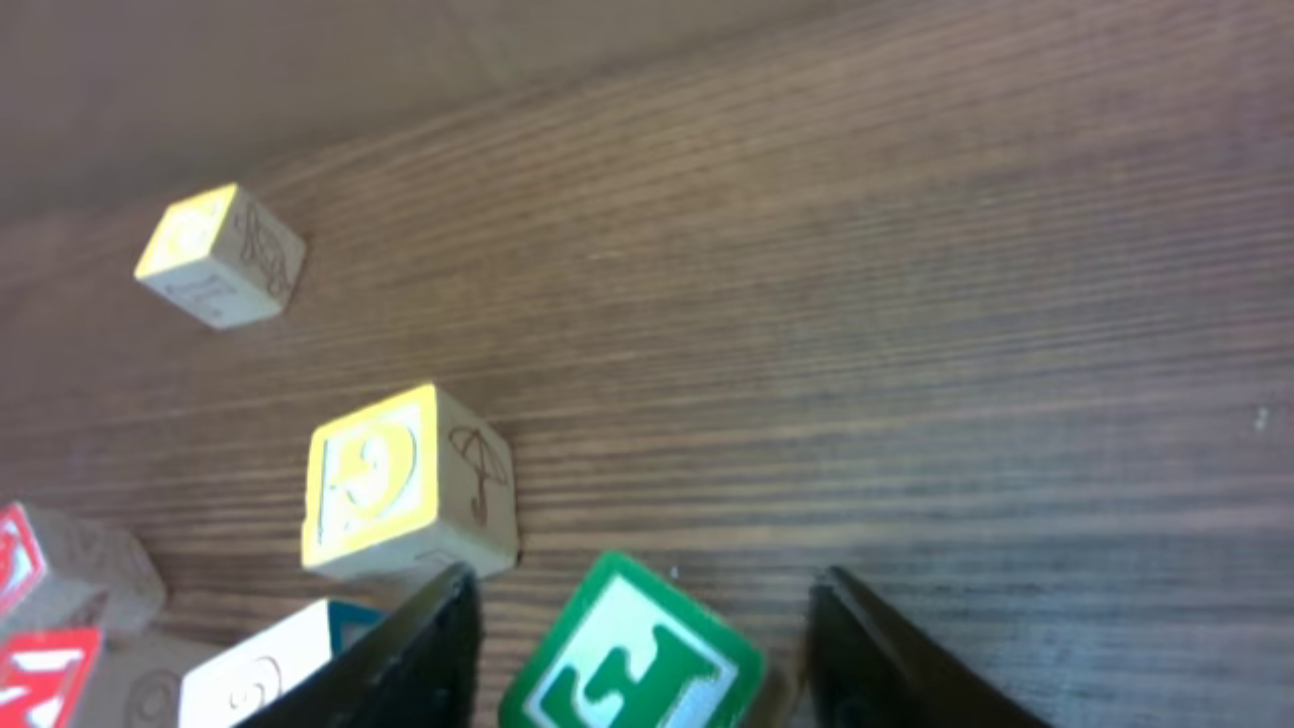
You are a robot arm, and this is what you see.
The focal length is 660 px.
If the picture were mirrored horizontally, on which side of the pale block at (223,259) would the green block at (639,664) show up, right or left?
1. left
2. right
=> 1
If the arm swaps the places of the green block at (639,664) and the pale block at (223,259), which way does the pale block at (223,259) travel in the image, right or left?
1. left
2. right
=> 2
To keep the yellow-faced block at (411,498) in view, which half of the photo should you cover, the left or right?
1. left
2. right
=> 2
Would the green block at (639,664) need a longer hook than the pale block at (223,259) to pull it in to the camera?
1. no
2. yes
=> 1
